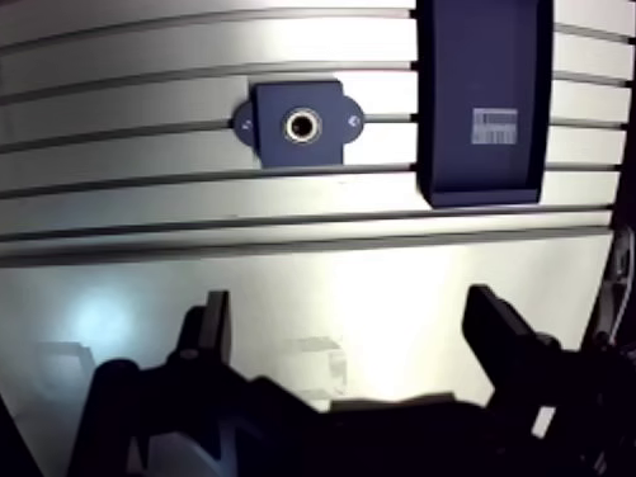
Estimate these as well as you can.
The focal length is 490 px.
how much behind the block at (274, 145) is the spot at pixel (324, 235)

73 millimetres

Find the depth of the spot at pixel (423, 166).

462 millimetres

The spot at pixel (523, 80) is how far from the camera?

437 millimetres

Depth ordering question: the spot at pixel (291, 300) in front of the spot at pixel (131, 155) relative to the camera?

no

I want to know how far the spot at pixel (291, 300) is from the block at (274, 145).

172 millimetres

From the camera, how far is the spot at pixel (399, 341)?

554 millimetres

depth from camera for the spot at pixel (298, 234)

492 millimetres

